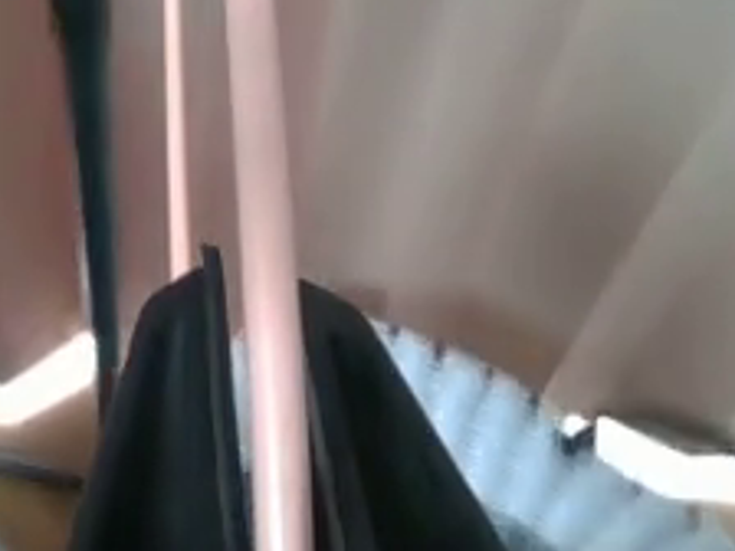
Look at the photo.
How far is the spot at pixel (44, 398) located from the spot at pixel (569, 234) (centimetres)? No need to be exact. 56 centimetres
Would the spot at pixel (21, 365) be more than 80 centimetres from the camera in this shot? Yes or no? yes
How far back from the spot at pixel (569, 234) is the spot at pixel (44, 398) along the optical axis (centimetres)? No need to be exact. 18 centimetres
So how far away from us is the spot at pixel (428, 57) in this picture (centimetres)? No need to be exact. 78 centimetres
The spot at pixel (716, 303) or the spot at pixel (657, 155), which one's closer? the spot at pixel (657, 155)
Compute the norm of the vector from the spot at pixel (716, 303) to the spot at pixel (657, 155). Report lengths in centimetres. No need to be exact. 20 centimetres
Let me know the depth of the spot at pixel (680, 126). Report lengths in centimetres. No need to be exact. 80 centimetres
